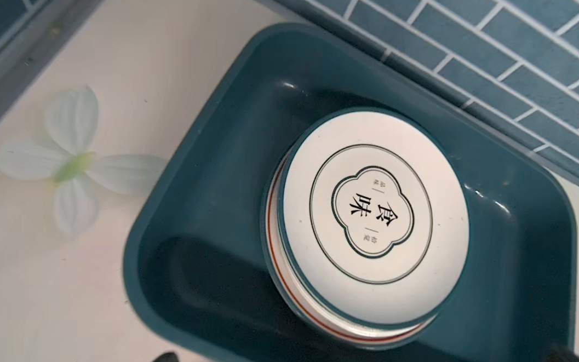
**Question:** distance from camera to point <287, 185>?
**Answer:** 30.5 centimeters

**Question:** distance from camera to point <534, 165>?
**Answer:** 33.3 centimeters

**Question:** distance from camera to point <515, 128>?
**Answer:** 43.9 centimeters

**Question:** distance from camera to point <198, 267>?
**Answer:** 32.0 centimeters

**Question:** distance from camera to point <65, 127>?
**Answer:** 33.6 centimeters

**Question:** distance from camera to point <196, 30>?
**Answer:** 38.4 centimeters

